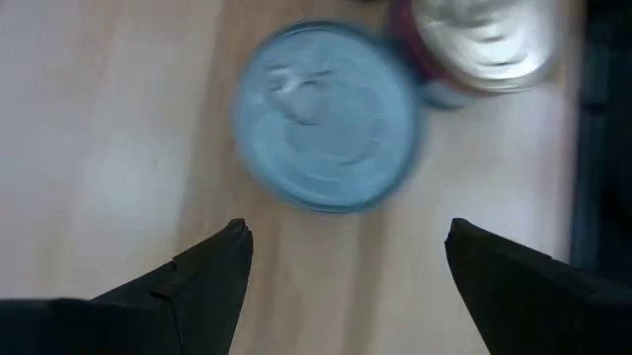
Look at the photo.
[request] Tell me the distance between the camera and point (74, 146). Reply in plain English.
[reply] I'd estimate 15.7 cm.
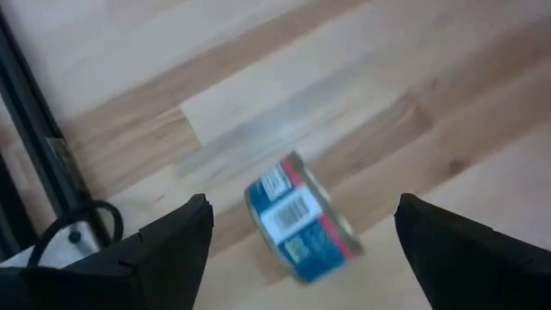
[request] Tell me the distance between the camera and point (248, 16). Reply in plain English.
[reply] I'd estimate 28.4 cm.
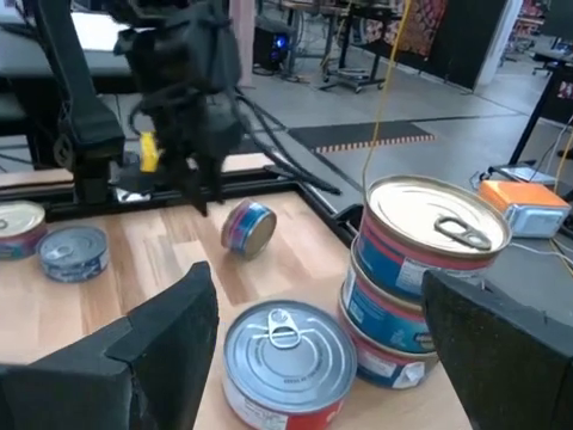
[request] Tell me the distance between the camera and point (315, 90). Reply in plain English.
[reply] I'd estimate 458.8 cm.
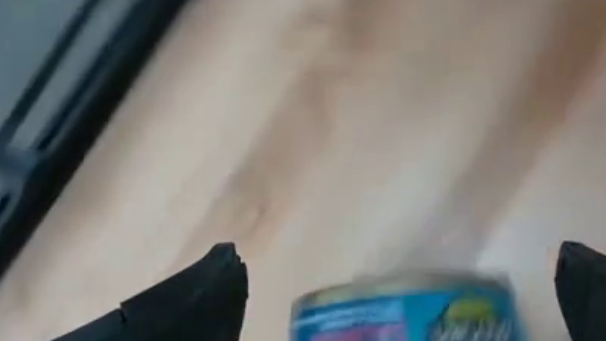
[request] Tell me the distance between the camera and point (588, 20). Reply in plain English.
[reply] I'd estimate 21.5 cm.
